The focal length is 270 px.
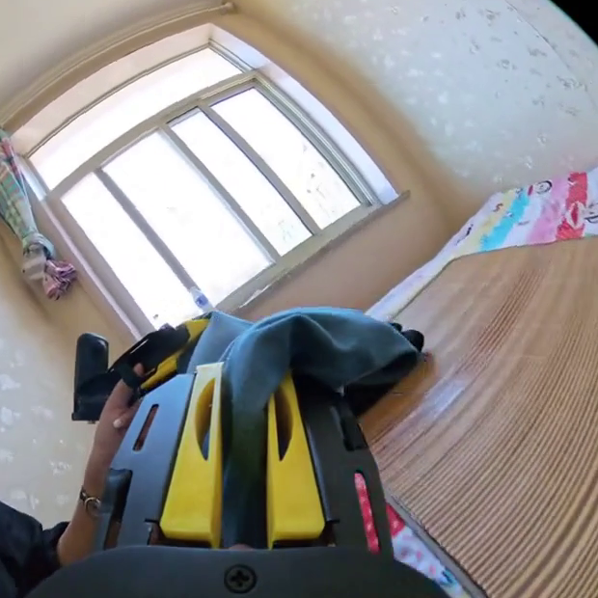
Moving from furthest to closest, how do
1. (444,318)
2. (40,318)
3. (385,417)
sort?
(40,318), (444,318), (385,417)

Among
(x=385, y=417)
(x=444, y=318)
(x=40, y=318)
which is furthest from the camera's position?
(x=40, y=318)

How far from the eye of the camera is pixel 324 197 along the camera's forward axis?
176.1cm

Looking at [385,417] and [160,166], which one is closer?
[385,417]

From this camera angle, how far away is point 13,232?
938 mm

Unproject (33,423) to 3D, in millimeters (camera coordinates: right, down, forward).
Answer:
(-888, 368, 538)

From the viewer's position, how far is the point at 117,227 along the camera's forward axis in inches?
53.34

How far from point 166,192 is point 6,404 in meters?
1.39

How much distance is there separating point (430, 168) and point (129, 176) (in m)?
1.86

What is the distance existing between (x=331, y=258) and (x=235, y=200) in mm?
655

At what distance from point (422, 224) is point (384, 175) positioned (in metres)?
0.37

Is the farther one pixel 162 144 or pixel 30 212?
pixel 162 144

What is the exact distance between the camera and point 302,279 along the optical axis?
1.48 metres

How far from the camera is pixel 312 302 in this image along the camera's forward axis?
1.48 metres

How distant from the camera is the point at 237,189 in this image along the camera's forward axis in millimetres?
1590

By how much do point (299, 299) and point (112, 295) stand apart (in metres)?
1.04

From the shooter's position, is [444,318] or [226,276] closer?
[444,318]

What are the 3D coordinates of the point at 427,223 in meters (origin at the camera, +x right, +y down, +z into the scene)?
(0.822, -0.506, 1.665)

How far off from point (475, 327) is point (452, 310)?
0.13 metres

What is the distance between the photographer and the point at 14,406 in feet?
1.66

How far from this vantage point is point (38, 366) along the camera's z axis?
73.8cm

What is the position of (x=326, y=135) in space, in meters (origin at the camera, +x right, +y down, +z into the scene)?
(0.229, -1.114, 1.735)

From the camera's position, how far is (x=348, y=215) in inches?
68.89
